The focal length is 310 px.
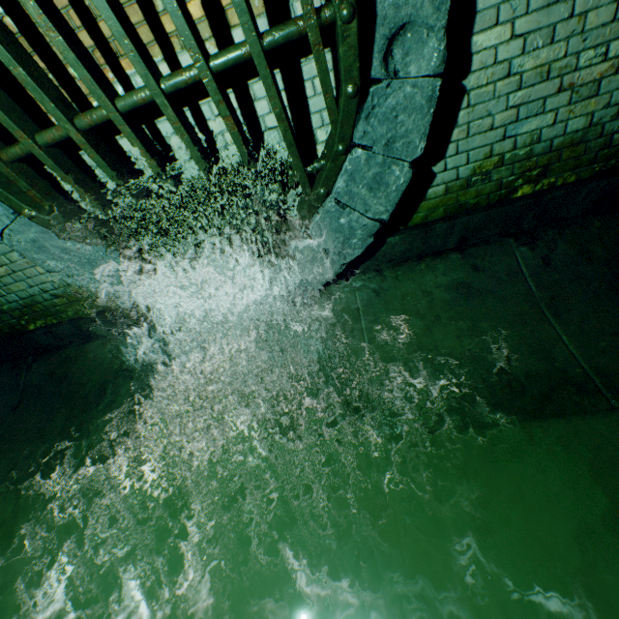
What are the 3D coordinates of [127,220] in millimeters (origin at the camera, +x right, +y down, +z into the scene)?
(-1472, -722, 2498)

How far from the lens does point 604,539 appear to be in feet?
4.60

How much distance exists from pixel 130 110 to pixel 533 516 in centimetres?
309

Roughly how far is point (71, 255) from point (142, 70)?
161 cm

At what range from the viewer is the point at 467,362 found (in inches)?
83.1

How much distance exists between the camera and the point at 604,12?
68.7 inches

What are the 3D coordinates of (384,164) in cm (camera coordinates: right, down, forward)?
(49, -94, 202)

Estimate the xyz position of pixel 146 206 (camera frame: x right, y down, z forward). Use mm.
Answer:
(-1210, -765, 2299)

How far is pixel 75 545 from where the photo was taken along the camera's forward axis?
217 centimetres

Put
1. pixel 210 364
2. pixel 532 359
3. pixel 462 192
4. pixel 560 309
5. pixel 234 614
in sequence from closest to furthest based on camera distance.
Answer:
pixel 234 614 < pixel 532 359 < pixel 560 309 < pixel 462 192 < pixel 210 364

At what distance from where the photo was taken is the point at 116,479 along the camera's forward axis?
2465 mm

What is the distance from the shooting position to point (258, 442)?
2182mm

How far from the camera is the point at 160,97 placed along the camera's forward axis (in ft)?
5.65

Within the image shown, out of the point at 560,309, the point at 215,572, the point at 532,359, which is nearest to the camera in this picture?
the point at 215,572

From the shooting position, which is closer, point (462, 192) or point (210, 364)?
point (462, 192)

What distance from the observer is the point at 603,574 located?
1327 mm

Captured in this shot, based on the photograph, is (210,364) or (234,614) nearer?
(234,614)

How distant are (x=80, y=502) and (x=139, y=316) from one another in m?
1.63

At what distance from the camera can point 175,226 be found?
2602 millimetres

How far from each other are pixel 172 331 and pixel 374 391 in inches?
80.7

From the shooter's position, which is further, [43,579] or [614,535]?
[43,579]

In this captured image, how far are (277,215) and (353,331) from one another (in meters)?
1.10

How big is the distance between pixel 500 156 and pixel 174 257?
2.65 meters
